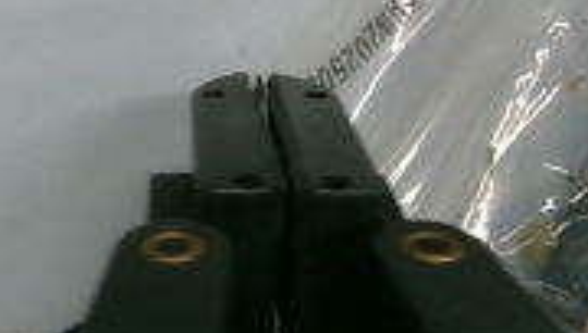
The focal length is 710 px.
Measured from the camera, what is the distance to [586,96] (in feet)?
0.368

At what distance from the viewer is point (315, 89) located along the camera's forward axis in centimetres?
9.9

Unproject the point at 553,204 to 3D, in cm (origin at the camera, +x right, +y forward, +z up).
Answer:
(3.7, 10.7, -0.5)

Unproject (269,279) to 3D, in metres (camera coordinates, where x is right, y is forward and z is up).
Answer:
(-0.003, 0.079, -0.013)

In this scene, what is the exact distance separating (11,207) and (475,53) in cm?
7.1

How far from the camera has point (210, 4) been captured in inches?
4.49

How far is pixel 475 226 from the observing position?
10.1 cm

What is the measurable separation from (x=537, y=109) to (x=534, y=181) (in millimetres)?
11

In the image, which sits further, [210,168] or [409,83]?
[409,83]

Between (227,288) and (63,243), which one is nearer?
(227,288)

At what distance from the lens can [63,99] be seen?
96 millimetres

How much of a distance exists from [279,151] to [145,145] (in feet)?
0.066

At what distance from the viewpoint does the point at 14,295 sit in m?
0.085

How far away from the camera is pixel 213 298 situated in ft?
0.211

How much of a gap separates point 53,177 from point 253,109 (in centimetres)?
2.8

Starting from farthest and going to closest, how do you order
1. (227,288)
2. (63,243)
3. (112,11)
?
(112,11), (63,243), (227,288)

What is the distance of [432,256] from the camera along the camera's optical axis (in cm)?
7.2

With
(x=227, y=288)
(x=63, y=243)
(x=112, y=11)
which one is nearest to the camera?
(x=227, y=288)

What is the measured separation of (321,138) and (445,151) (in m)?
0.024

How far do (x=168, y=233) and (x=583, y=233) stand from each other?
63 millimetres

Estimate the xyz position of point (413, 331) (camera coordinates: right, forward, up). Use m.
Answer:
(0.010, 0.064, -0.015)

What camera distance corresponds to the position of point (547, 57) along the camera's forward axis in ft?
0.354
